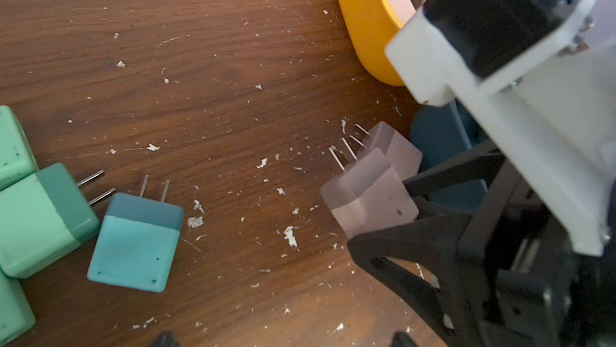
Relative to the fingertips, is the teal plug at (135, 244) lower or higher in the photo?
Higher

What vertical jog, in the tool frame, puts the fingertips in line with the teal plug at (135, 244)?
3.7 centimetres down

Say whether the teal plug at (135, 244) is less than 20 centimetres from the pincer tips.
Yes

